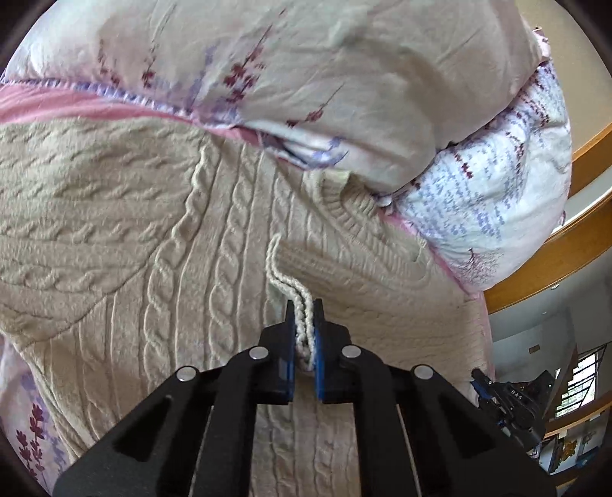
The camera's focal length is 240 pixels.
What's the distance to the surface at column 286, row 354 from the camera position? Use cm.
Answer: 8 cm.
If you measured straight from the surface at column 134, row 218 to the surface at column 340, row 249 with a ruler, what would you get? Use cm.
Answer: 14 cm.
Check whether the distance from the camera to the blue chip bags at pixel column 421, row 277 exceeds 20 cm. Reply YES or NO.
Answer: Blue chip bags not found.
